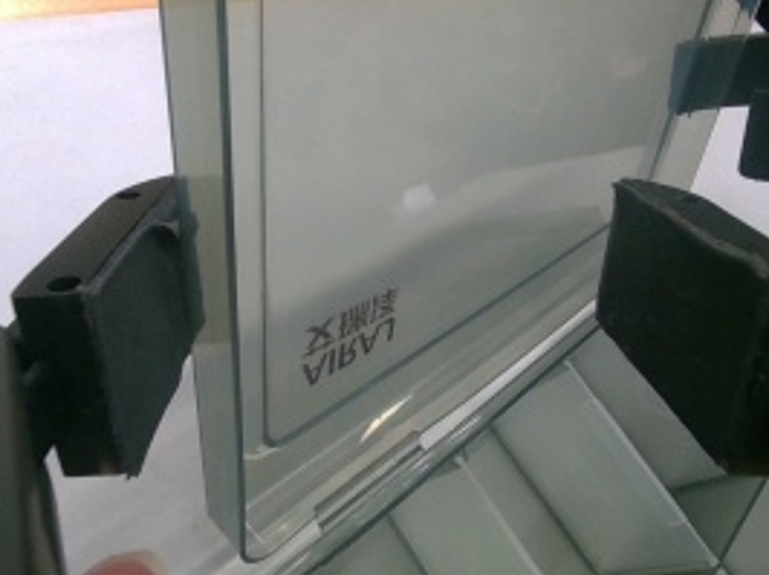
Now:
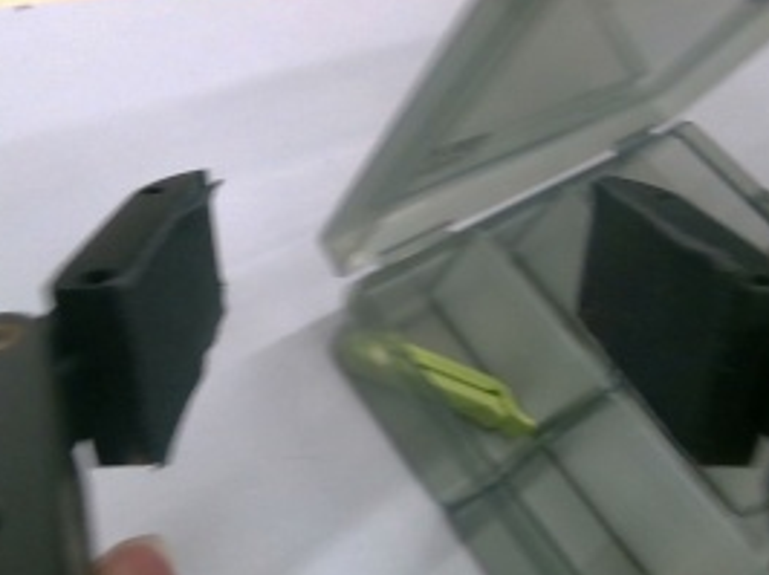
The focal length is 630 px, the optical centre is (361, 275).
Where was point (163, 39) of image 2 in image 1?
[37, 98]
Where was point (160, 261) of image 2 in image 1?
on the gripper
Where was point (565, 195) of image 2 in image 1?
[562, 369]
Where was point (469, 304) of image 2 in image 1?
[434, 532]
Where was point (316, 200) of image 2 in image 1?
hidden
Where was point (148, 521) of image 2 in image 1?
out of view
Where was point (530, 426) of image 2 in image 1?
out of view
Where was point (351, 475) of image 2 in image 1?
out of view
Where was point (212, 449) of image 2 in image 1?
out of view
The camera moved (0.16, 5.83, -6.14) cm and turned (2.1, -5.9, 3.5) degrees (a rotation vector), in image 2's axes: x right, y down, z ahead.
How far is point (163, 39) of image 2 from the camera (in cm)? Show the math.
Same point in image 1: (37, 98)
Lens distortion: small
Corrected for the turn = (37, 98) rotated by (-2.1, 5.9, -3.5) degrees = (109, 147)
Disparity in y = 147 - 39 = 108 px
Pixels from centre = 147 - 275 = -128 px
Depth = (focal length × move down - pixels from centre × move ahead) / disparity = (630 × 5.83 - (-128) × (-6.14)) / 108 = (3672.9 - 785.92) / 108 = 2886.98 / 108 = 26.7 cm
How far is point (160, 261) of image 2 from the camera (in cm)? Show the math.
Same point in image 1: it moves with the camera, so can't triangulate
Depth ≈ 8.7 cm
